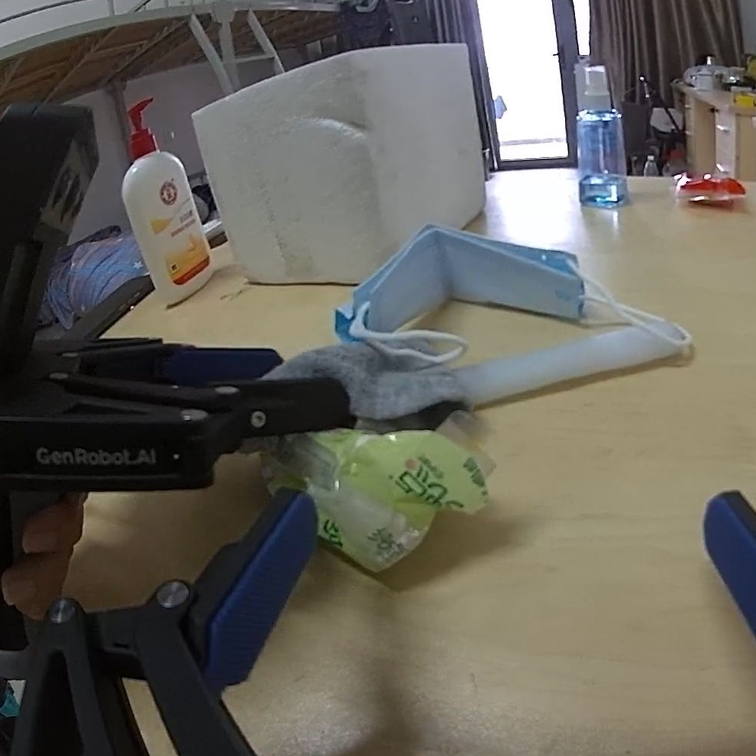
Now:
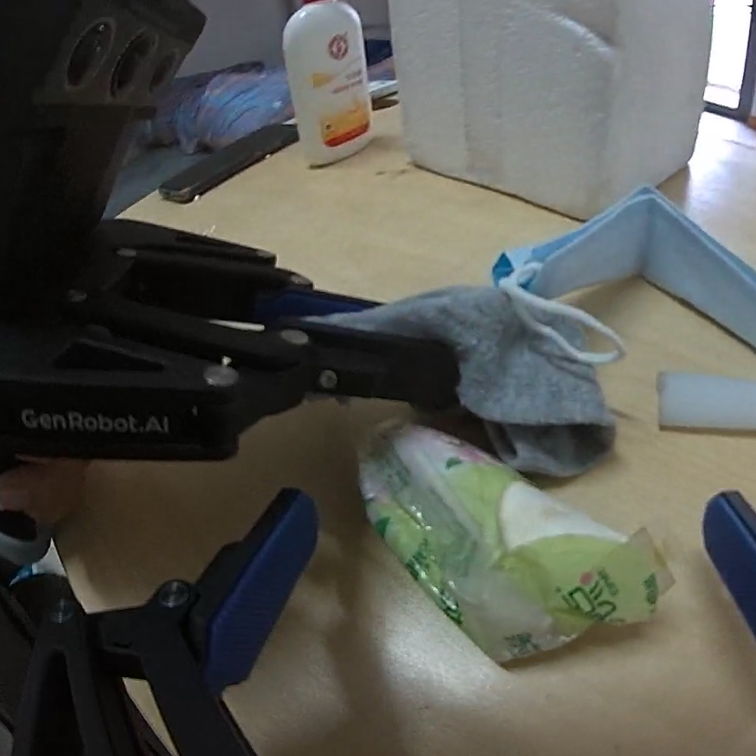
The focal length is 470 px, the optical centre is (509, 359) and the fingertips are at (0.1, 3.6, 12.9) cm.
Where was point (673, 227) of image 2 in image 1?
[458, 247]
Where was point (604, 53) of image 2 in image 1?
[359, 138]
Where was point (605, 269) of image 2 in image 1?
[419, 300]
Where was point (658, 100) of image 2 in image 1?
[425, 164]
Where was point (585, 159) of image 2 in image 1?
[368, 234]
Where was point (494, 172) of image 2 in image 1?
[307, 269]
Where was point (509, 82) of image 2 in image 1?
[297, 187]
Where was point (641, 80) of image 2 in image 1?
[401, 151]
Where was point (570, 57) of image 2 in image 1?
[334, 151]
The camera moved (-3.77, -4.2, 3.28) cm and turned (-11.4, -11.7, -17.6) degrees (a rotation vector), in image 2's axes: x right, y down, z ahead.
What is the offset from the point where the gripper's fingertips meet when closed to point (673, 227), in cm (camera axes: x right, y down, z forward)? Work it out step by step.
Match in image 1: (458, 247)
Lens distortion: too large to triangulate
Depth ~ 19.2 cm
Right of the camera ~ 7.2 cm
Down from the camera ~ -5.8 cm
From the fingertips = (right, down, depth) - fingertips = (7.2, -5.8, 19.2) - (0.1, 3.6, 12.9) = (7.1, -9.4, 6.3) cm
Is that point where the fingertips would close? no
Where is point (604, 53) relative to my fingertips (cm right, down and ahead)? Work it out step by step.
Match in image 1: (359, 138)
Lens distortion: too large to triangulate
Depth ~ 19.2 cm
Right of the camera ~ 4.7 cm
Down from the camera ~ -15.1 cm
From the fingertips = (right, down, depth) - fingertips = (4.7, -15.1, 19.2) - (0.1, 3.6, 12.9) = (4.6, -18.7, 6.3) cm
Is that point where the fingertips would close? no
